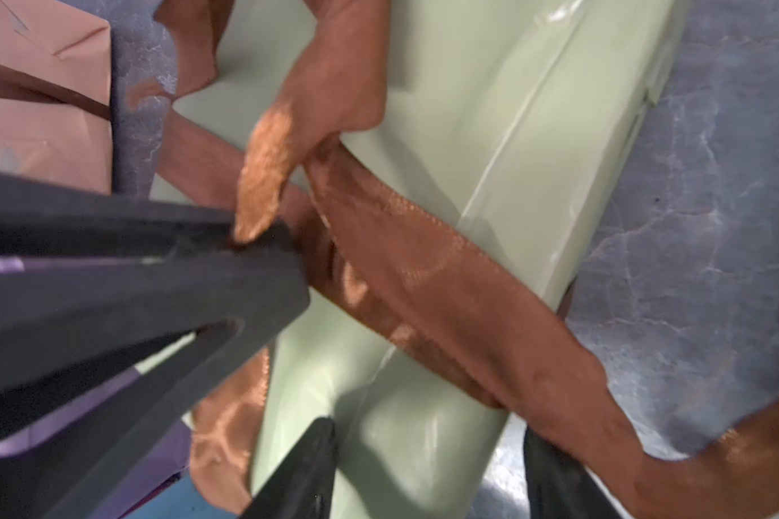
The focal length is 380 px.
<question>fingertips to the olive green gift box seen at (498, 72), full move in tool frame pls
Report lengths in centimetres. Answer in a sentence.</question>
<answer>It's 1.3 centimetres to the right, 7.9 centimetres up and 1.9 centimetres forward in the gripper's frame.</answer>
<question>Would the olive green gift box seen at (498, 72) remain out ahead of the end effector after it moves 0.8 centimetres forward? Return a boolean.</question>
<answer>true</answer>
